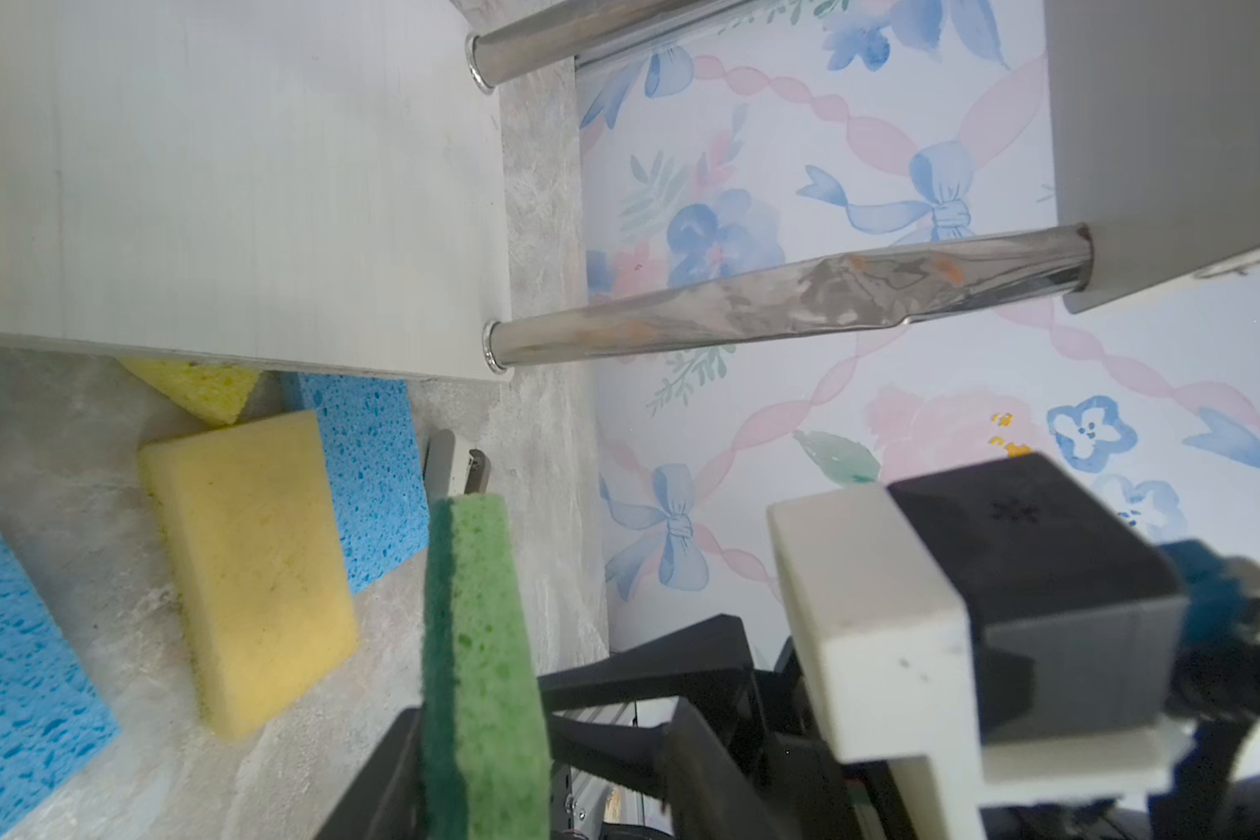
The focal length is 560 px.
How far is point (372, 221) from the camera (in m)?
0.248
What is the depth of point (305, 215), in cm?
21.5
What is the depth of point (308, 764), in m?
0.271
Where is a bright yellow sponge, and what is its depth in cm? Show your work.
Position in the image: (240, 489)
Opposite edges: (225, 429), (289, 705)
Size in pixels = √((289 − 225)² + (705 − 429)²) = 283 px
Real size ≈ 11.5 cm
Depth = focal length × real size ÷ size in pixels = 560 × 11.5 ÷ 283 = 22.8 cm
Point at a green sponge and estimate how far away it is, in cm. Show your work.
Position in the image: (483, 745)
Opposite edges: (425, 698), (539, 698)
Size in pixels = 539 − 425 = 114 px
Real size ≈ 1.9 cm
Depth = focal length × real size ÷ size in pixels = 560 × 1.9 ÷ 114 = 9.3 cm
